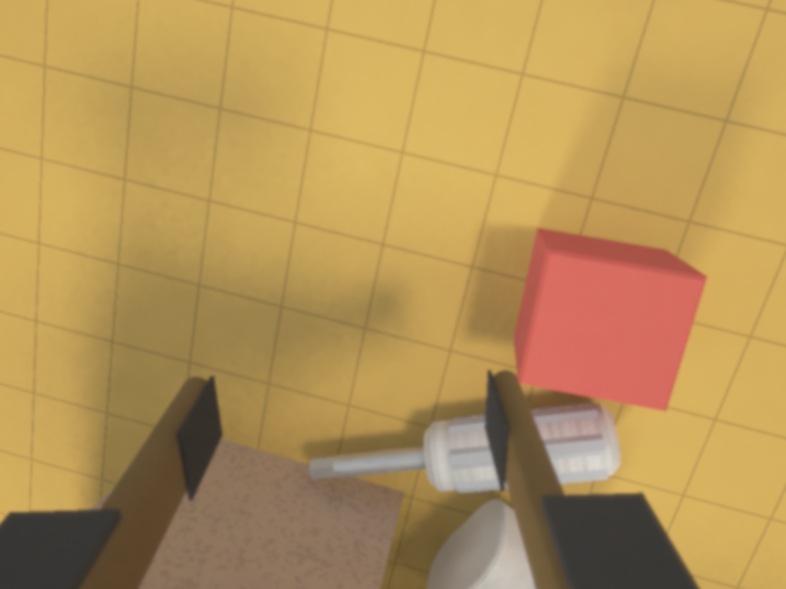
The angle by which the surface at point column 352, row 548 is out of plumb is 0°.
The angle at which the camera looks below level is 72°.
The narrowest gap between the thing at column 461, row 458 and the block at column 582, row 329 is 0.014 meters.
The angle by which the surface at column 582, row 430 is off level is 52°.
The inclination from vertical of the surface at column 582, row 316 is 90°.
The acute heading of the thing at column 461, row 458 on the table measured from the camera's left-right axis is 12°.
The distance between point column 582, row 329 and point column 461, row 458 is 0.065 meters.
